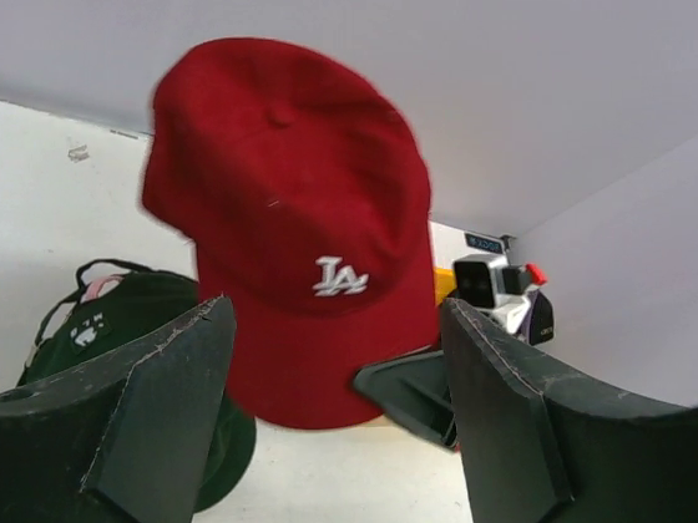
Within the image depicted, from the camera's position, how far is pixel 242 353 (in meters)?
0.309

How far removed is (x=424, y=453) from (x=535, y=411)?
0.738m

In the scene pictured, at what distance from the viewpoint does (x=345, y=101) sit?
0.307 meters

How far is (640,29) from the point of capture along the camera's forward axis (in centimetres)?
63.8

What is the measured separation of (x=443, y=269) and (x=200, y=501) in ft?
1.782

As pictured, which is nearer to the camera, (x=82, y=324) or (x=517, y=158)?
(x=82, y=324)

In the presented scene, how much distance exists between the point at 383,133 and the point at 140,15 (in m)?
0.439

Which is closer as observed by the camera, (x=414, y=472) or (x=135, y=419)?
(x=135, y=419)

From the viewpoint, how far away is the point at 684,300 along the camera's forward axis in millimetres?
802

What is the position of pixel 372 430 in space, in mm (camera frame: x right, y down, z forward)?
(34, 248, 723)

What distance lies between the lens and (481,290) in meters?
0.411

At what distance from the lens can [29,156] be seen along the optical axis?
63.4 centimetres

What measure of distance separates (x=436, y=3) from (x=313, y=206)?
0.439 metres

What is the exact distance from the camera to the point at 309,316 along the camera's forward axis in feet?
1.000

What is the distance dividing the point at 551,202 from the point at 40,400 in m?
1.051

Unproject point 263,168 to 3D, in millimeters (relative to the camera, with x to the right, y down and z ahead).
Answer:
(-48, -53, 277)

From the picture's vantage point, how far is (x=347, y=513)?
25.65 inches

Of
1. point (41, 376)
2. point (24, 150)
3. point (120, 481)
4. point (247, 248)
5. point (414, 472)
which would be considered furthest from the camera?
point (414, 472)

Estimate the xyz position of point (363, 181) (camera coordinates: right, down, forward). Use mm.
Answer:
(9, -50, 305)

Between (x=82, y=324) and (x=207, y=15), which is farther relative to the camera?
(x=207, y=15)

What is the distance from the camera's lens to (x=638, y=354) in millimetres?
850

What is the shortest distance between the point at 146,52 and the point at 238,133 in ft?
1.443

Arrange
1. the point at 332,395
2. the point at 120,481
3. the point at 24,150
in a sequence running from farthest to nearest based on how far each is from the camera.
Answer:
the point at 24,150
the point at 332,395
the point at 120,481
